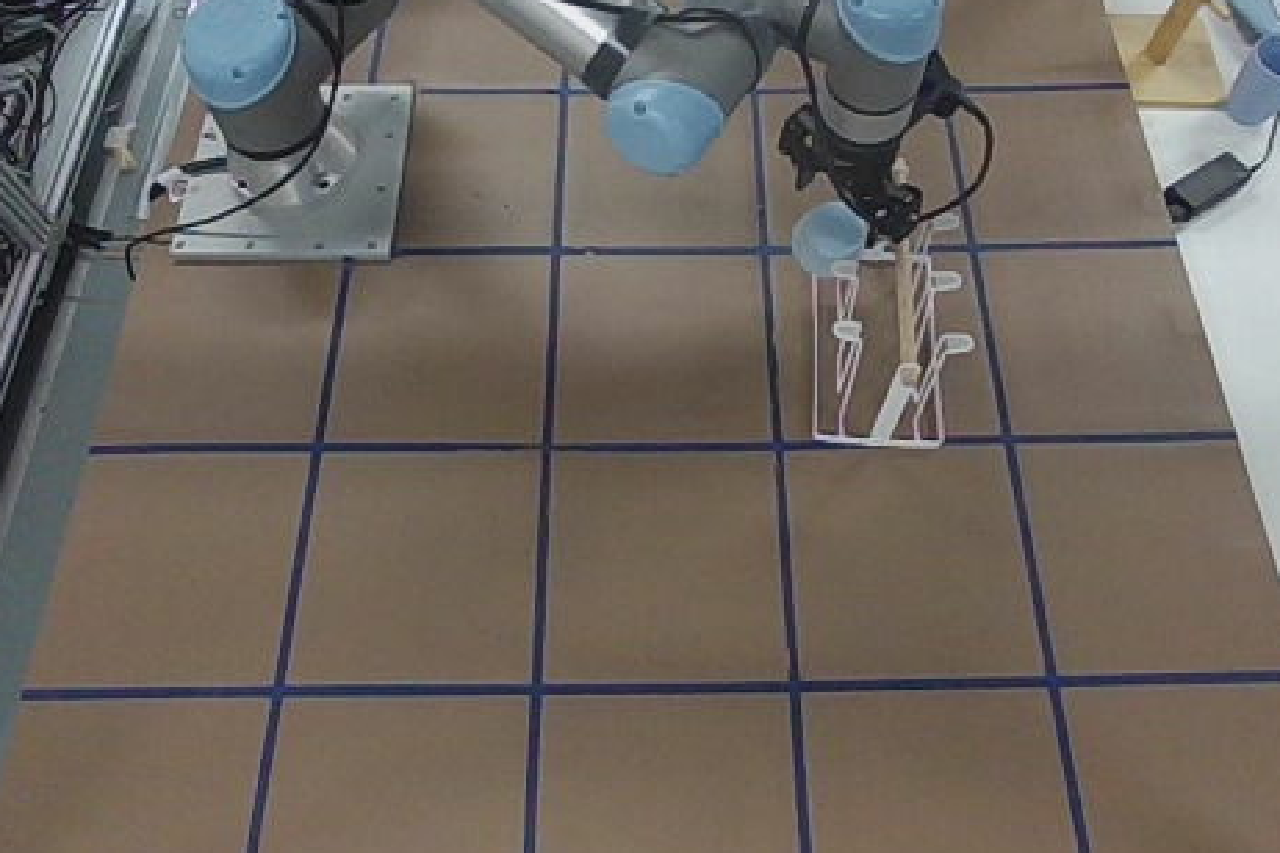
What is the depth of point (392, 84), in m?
1.291
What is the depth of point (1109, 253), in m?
1.171
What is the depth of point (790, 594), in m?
0.984
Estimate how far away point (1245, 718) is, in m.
0.929
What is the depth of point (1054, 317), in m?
1.132
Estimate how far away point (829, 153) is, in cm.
87.2
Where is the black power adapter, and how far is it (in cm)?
(1228, 170), 130.3 cm
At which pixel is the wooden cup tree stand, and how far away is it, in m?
(1187, 59), 1.400 m
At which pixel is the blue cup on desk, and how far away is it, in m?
(1275, 67), 1.296 m
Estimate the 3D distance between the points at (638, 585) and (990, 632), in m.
0.336
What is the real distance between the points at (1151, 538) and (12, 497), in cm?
188.5
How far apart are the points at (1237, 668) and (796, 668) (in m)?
0.408
